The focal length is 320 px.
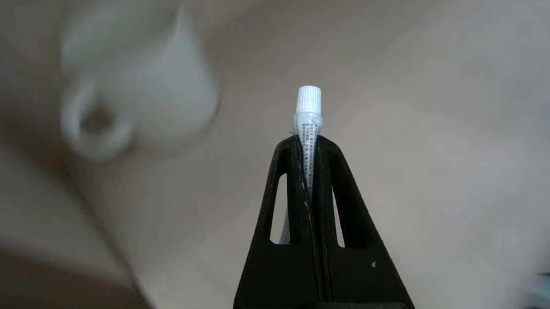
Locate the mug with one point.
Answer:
(133, 93)

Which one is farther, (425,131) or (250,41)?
(250,41)

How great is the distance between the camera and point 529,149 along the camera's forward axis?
0.226 metres

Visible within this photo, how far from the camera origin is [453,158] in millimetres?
232

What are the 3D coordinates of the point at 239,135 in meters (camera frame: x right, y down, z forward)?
(-0.029, -0.016, 0.266)

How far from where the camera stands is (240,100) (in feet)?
0.937

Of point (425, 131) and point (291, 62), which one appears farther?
point (291, 62)

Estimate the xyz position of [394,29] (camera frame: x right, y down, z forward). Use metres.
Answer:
(0.114, -0.120, 0.307)

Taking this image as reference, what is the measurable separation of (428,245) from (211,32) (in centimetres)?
28.0

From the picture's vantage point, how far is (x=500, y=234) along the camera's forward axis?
20.1cm

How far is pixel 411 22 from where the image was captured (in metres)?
0.307

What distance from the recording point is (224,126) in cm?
27.3

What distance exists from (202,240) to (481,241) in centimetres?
18.3

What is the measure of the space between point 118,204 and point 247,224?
0.350 feet

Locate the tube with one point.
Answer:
(307, 118)

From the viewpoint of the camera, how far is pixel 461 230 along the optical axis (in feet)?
0.671

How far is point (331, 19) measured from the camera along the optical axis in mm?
327

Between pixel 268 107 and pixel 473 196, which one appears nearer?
pixel 473 196
